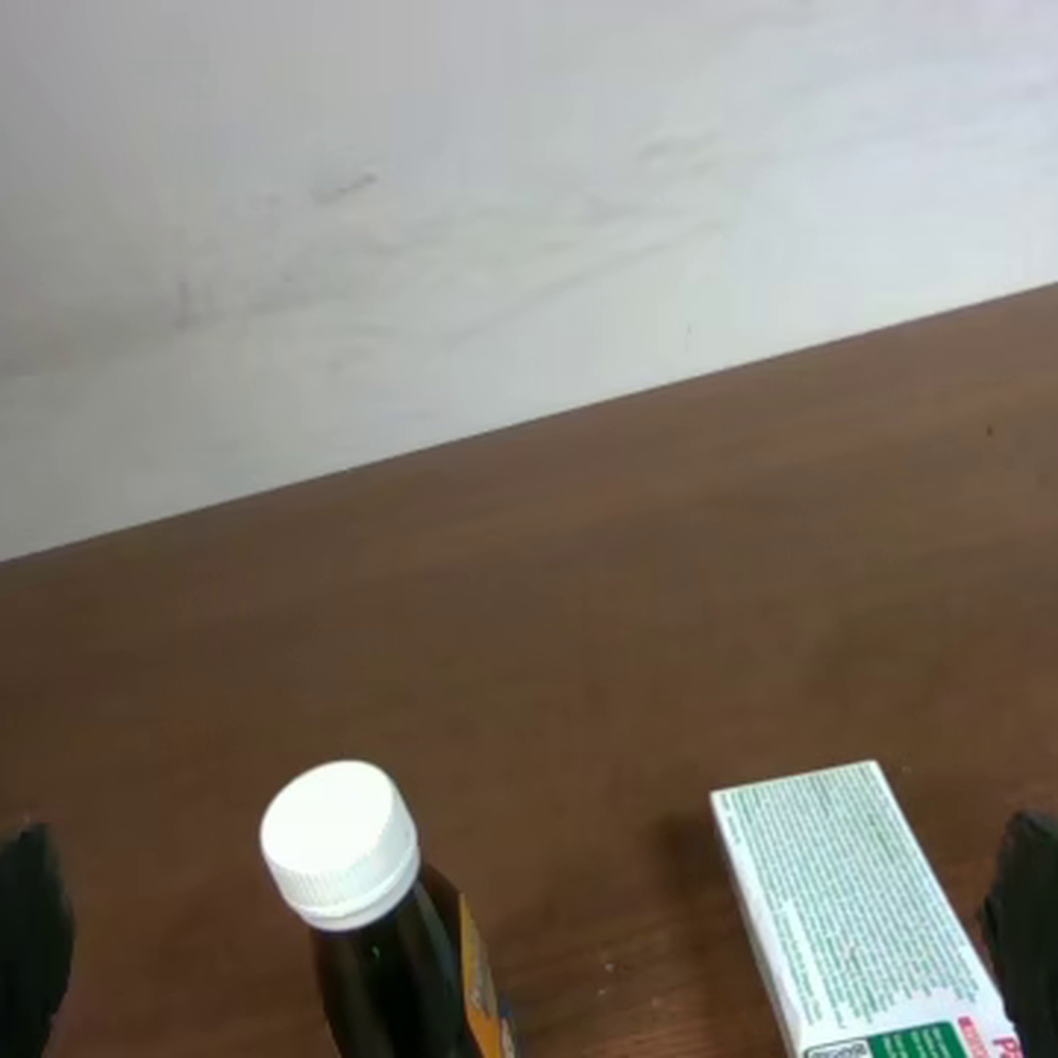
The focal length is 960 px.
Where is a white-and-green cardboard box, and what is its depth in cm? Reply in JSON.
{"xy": [877, 983], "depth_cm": 22.9}
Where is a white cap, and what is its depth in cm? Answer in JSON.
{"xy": [336, 824], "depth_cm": 17.4}
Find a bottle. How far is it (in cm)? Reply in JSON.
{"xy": [407, 985], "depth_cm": 18.6}
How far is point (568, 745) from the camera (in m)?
0.366
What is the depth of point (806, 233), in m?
0.606
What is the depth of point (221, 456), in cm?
64.0
